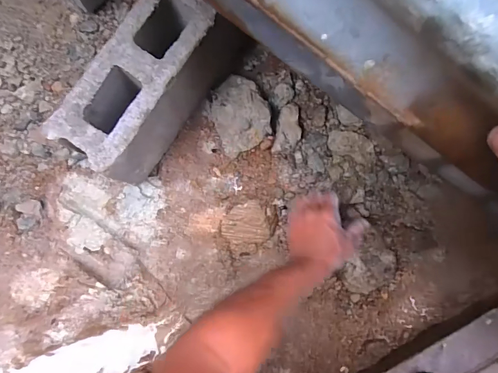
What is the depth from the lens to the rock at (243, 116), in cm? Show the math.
Edge pixels: (224, 81), (257, 145)
True size across the line of sight ≈ 12.6 cm
Size in pixels = √((257 − 224)² + (145 − 81)²) = 72 px
Focal length ≈ 360 px
Distance from the camera = focal length × true size ÷ size in pixels = 360 × 12.6 ÷ 72 = 63.0 cm
